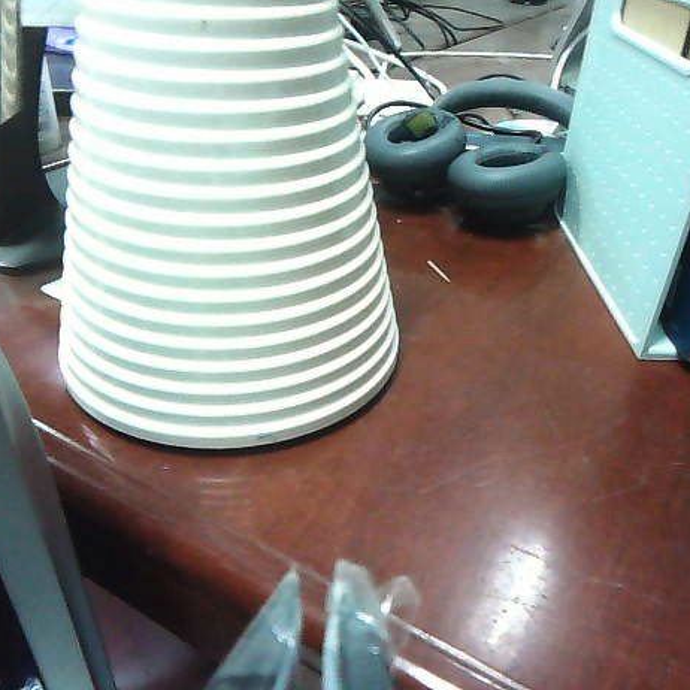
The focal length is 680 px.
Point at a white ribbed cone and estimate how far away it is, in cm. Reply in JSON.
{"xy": [227, 214], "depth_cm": 26.3}
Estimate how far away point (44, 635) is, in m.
0.216
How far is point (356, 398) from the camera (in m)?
0.316
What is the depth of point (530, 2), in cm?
146.7
